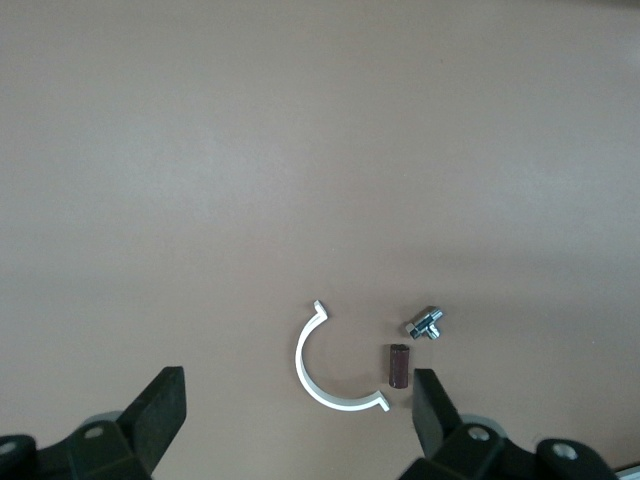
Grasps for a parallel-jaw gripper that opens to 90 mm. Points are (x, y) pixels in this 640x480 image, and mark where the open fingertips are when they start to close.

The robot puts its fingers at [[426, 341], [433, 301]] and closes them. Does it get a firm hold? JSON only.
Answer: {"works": true}

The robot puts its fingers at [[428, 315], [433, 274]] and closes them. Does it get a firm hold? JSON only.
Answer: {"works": false, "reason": "finger_hits_object"}

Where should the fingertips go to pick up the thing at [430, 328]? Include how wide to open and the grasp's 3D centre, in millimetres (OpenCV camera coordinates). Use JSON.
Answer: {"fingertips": [[416, 310], [437, 339]], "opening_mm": 56, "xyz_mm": [160, 125, 598]}

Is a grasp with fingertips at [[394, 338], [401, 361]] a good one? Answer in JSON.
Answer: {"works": false, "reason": "finger_hits_object"}

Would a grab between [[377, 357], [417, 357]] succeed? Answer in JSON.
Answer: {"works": true}

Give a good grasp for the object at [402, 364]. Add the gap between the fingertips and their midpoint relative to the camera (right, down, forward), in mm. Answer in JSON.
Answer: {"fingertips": [[381, 364], [413, 364]], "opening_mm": 49, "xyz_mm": [116, 188, 604]}

